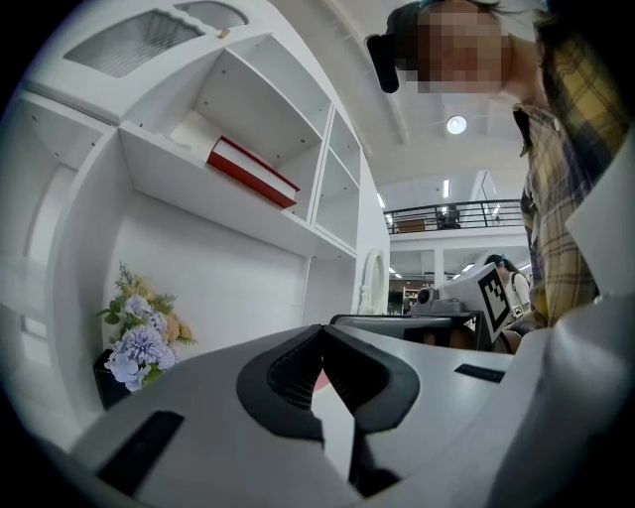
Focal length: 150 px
Q1. What distance separates the railed mezzanine located at (451, 214) from the camera, in feet?
A1. 10.7 ft

Q2. How far is the white shelf located at (198, 189) from where the picture was taken, in feet?
A2. 0.7 ft

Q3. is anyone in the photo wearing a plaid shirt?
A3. yes, the person on the right has a yellow and dark plaid shirt on.

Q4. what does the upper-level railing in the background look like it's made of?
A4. it looks like it's made of dark metal.

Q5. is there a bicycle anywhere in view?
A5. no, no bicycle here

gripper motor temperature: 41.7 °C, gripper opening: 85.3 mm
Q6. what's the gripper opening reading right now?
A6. 85.3 mm

